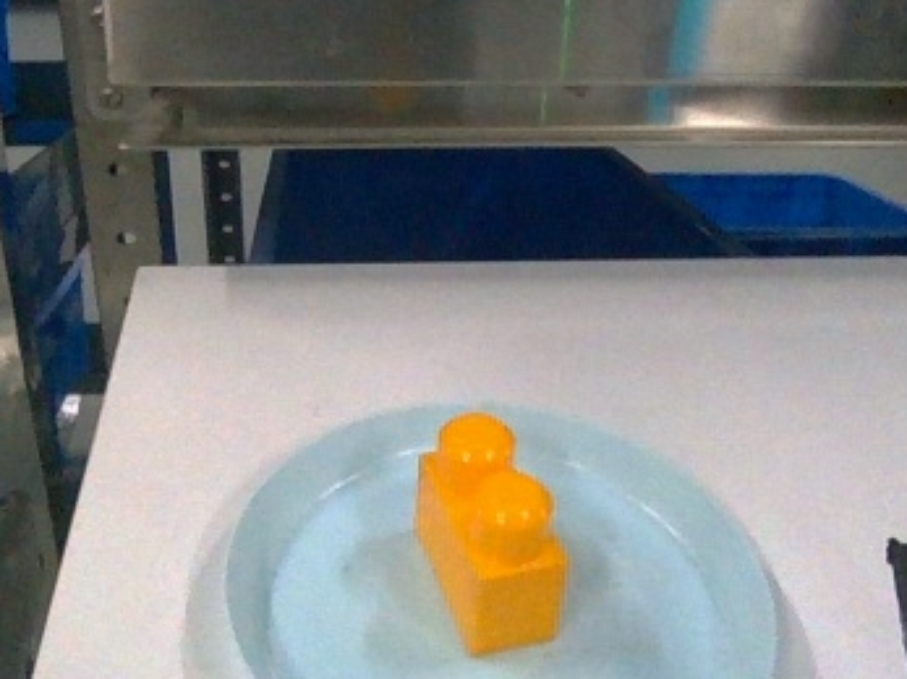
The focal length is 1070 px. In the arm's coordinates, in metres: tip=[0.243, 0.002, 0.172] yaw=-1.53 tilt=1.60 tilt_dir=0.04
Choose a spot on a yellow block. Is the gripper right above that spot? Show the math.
Yellow block: pixel (487, 536)
Spot straight below the gripper: below the picture
Offset right in the picture ~ 0.029 m
Offset up in the picture ~ 0.177 m
Picture right, in the arm's axes = (cos(yaw), sin(yaw)) = (cos(-1.53), sin(-1.53)) = (0.041, -0.999)
Picture up, in the arm's axes = (-sin(yaw), cos(yaw)) = (0.999, 0.041)
Move = offset right * picture right + offset up * picture up = 0.029 * (0.041, -0.999) + 0.177 * (0.999, 0.041) = (0.178, -0.022) m
New position = tip + move = (0.243, 0.002) + (0.178, -0.022) = (0.421, -0.020) m
Length of the move = sqrt(0.178**2 + (-0.022)**2) = 0.179 m
Lined up (within 0.02 m)? 0.179 >= 0.02, so no
